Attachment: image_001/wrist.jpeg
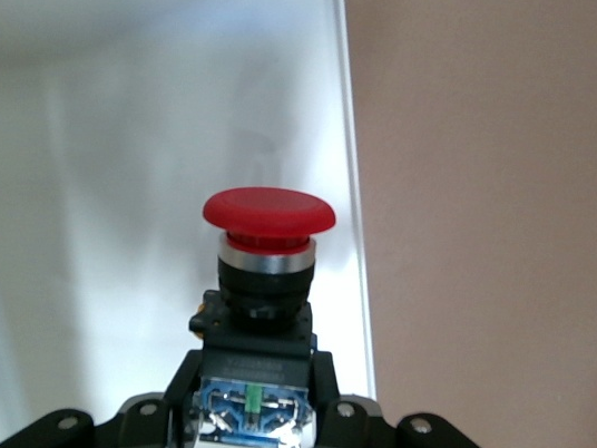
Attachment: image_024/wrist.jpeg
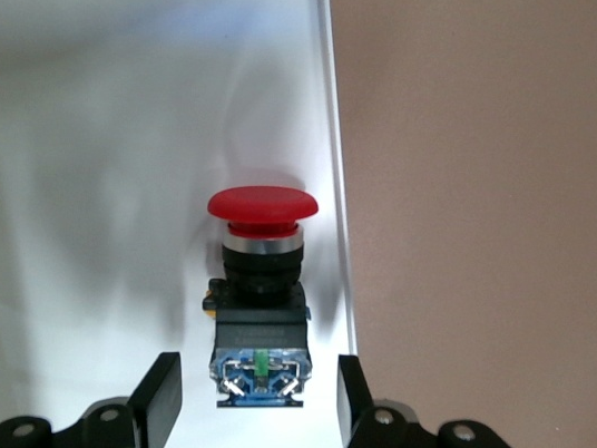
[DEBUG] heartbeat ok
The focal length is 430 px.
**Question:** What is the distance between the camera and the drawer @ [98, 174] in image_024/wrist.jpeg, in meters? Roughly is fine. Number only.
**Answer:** 0.17

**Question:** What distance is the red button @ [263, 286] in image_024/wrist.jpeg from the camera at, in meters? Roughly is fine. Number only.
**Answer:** 0.15

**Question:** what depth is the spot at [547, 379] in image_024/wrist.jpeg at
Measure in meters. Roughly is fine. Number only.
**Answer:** 0.36

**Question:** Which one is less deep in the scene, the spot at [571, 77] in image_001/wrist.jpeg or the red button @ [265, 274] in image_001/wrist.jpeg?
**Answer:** red button @ [265, 274] in image_001/wrist.jpeg

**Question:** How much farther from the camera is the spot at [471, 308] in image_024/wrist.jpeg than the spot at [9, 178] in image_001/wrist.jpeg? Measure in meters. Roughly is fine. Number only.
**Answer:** 0.15

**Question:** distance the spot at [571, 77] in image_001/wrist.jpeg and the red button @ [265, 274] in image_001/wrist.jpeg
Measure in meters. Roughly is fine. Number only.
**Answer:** 0.33

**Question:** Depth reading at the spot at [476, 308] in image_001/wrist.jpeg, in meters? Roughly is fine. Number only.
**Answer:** 0.37

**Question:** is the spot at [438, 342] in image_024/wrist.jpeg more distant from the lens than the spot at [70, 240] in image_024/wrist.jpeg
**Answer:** Yep

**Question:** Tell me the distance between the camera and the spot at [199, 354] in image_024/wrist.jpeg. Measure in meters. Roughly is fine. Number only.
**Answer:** 0.18

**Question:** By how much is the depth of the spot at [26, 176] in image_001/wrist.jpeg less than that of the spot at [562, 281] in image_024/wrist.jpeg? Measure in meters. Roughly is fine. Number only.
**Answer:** 0.15

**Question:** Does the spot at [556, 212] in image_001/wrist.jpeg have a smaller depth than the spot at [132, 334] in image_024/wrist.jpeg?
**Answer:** Nope

